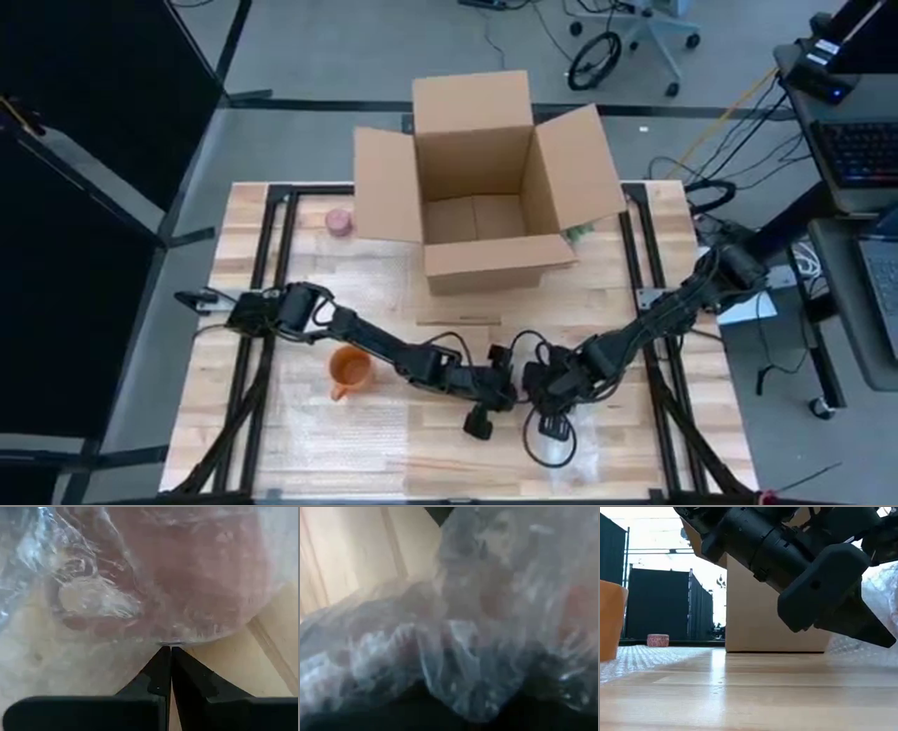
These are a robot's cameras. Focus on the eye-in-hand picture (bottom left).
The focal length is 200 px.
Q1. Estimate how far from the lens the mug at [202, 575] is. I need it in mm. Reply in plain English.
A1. The camera sees the mug at [202, 575] at a depth of 135 mm.

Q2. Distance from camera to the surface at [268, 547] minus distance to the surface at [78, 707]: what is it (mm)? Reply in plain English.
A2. The front-to-back separation from the surface at [78, 707] back to the surface at [268, 547] is 106 mm.

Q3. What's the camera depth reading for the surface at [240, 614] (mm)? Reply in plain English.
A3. Looking through the camera, the surface at [240, 614] is about 135 mm away.

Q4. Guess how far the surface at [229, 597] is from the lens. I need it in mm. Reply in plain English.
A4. In camera coordinates, the surface at [229, 597] has a depth of 134 mm.

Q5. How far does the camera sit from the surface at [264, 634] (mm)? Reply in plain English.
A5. The surface at [264, 634] sits 130 mm from the camera.

